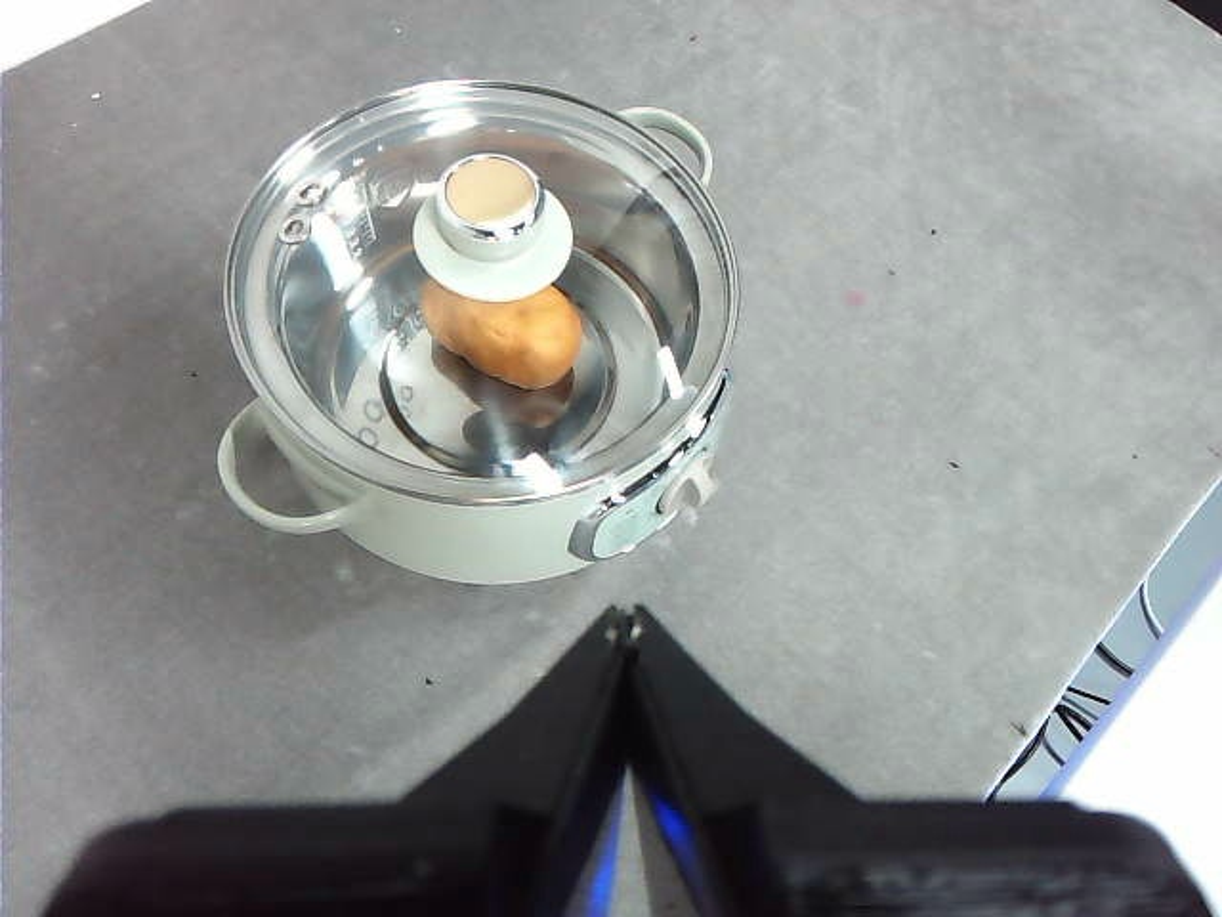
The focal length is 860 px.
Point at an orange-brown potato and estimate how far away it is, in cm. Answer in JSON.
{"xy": [503, 327], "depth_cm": 45.1}
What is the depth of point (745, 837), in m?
0.061
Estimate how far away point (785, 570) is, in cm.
51.5
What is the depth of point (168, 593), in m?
0.476
